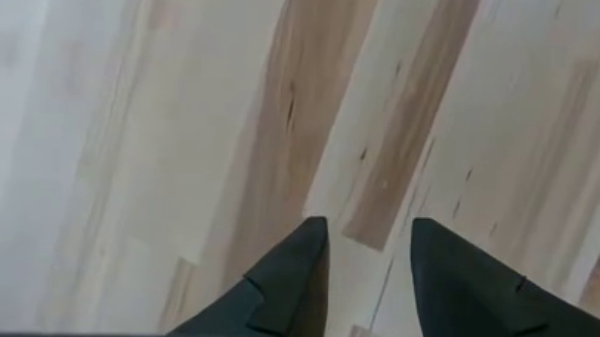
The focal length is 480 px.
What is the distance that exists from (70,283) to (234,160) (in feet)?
0.430

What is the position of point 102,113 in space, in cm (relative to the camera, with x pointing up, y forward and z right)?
(3.1, 27.3, -10.9)

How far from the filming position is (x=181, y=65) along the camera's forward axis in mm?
255

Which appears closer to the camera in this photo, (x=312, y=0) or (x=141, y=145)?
(x=312, y=0)

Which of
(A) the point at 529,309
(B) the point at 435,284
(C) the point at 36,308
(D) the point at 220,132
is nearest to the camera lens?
(A) the point at 529,309

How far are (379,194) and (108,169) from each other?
15.3 centimetres

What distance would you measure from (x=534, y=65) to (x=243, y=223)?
0.160 m

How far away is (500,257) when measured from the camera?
215 mm

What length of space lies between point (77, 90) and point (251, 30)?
110 millimetres

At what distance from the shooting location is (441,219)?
222 mm

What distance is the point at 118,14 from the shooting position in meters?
0.264

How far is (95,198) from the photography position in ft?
0.920

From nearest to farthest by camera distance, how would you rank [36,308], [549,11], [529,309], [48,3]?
[529,309] < [549,11] < [48,3] < [36,308]

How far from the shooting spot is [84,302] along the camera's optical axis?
29.0 cm

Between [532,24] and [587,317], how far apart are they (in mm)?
174

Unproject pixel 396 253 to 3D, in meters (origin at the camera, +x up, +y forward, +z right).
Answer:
(-0.041, 0.230, 0.047)

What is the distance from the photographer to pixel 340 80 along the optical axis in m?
0.230

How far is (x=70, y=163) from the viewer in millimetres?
283

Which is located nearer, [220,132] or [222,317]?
[222,317]

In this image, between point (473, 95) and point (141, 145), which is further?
point (141, 145)

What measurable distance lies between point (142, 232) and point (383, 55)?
6.40 inches

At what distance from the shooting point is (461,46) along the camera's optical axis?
0.211 metres

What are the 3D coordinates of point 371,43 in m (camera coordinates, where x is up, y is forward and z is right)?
(0.059, 0.223, 0.034)
